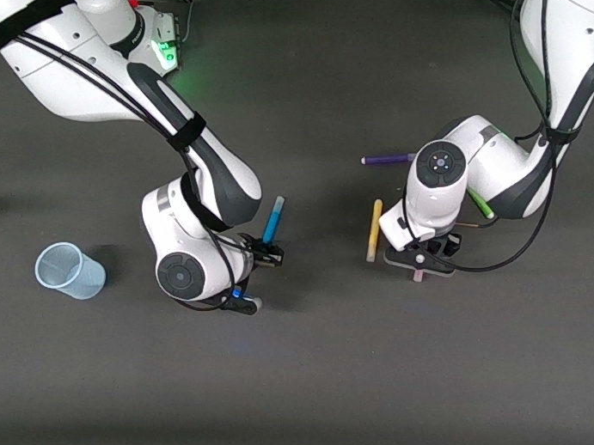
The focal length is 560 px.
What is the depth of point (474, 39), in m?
1.277
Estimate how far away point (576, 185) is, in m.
1.137
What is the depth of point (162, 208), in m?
0.786
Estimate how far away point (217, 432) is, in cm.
100.3
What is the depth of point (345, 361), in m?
1.039
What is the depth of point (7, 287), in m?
1.119
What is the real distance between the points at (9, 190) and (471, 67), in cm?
103.8
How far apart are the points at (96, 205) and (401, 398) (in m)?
0.737
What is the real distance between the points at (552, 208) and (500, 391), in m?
0.382
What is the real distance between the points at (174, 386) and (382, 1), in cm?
96.8
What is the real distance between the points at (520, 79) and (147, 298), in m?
0.911
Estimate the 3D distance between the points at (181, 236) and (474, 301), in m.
0.562
